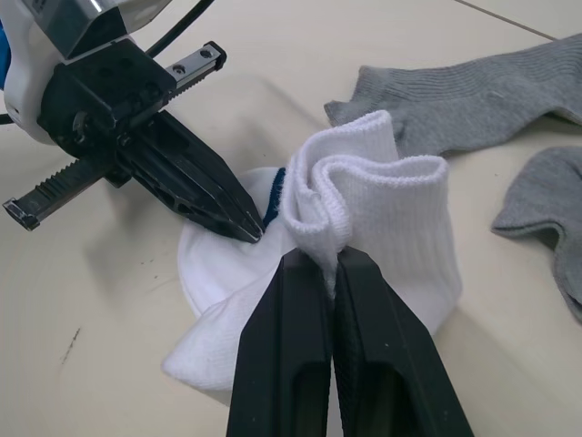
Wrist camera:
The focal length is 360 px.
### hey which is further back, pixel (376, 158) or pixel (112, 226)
Pixel (112, 226).

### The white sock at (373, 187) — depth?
3.7 in.

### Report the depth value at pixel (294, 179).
3.9 in.

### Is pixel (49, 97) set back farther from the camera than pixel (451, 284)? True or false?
True.

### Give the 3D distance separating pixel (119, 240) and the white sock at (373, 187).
5.6 in.

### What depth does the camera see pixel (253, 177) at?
7.6 in.

